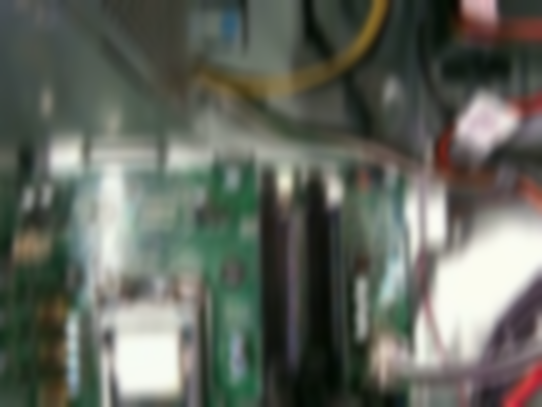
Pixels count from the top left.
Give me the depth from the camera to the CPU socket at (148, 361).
7.3 inches

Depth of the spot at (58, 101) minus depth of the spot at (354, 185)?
-3.1 inches

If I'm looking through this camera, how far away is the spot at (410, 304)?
7.9 inches

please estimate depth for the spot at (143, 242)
7.6 inches

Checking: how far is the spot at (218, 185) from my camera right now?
7.6 inches

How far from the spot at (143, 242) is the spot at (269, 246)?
2.3 inches

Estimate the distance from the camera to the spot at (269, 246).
7.4 inches

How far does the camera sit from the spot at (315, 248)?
7.2 inches

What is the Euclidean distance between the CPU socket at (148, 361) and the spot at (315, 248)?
3.6 inches

